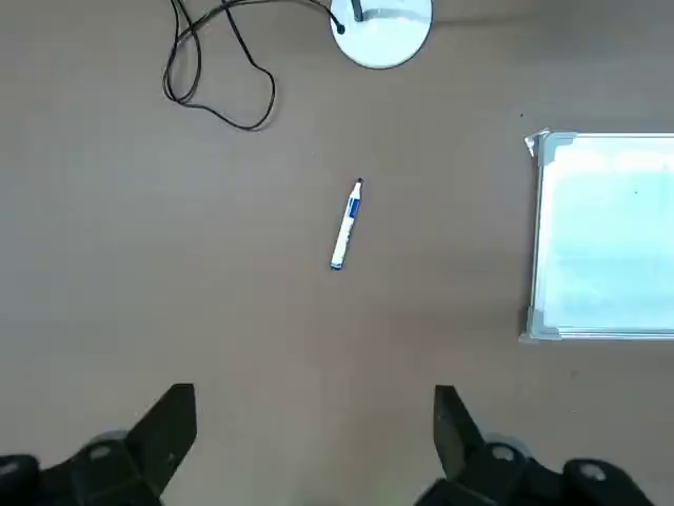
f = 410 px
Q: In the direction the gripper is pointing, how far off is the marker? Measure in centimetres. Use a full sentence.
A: The fingertips would come level with the marker after a forward move of 44.7 cm.
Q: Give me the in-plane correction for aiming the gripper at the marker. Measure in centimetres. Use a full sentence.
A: Before approaching the marker, the arm must first move 1.1 cm right and 4.2 cm up.
